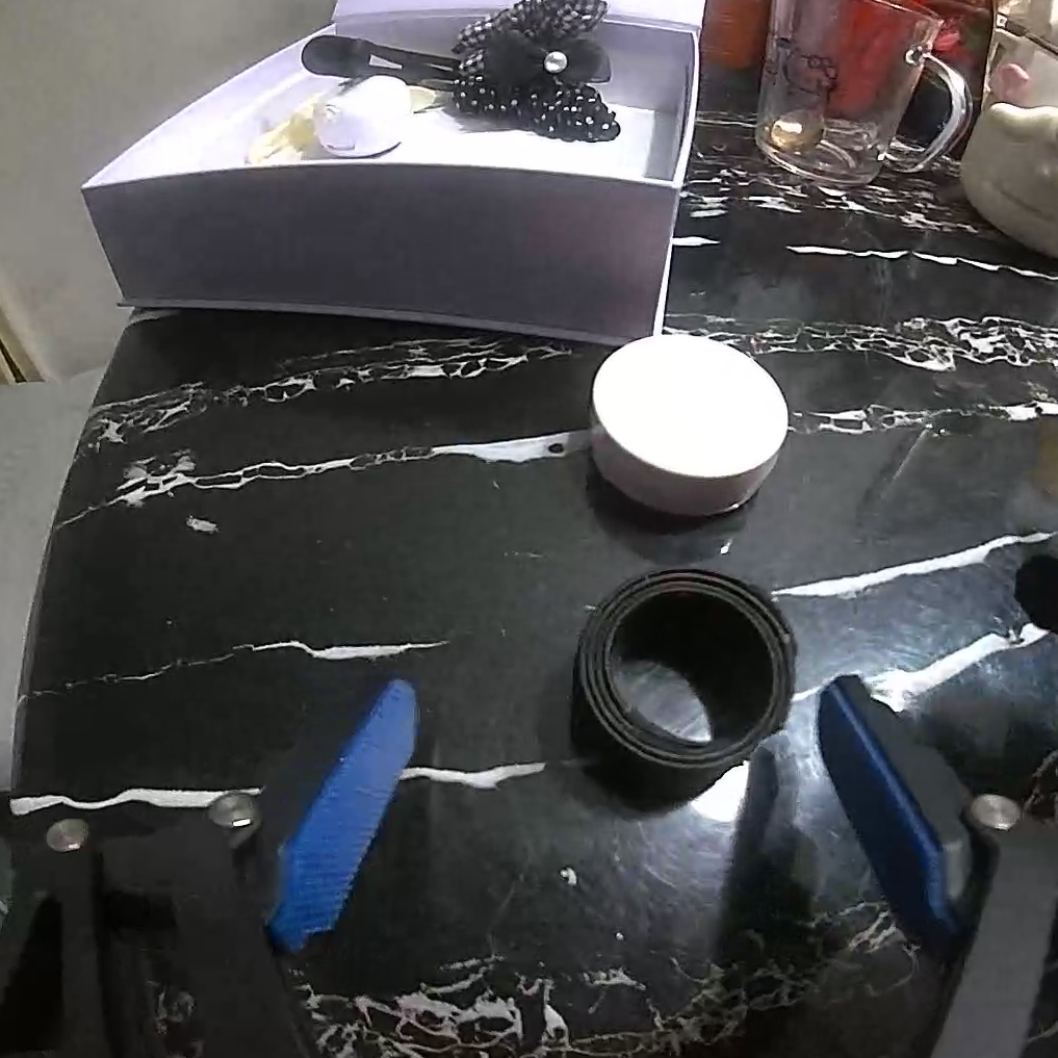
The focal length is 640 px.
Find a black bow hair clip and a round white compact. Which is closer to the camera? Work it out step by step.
Black bow hair clip: at (524, 63), depth ≈ 26.2 cm
Round white compact: at (687, 416), depth ≈ 15.8 cm
Compare the depths: 15.8 < 26.2
Closer: round white compact
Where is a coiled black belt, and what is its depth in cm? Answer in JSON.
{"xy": [703, 623], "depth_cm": 13.6}
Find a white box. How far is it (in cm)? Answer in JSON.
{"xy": [531, 233], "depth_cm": 17.2}
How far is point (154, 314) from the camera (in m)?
0.201
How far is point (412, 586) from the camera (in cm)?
14.8
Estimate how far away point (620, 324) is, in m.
0.196
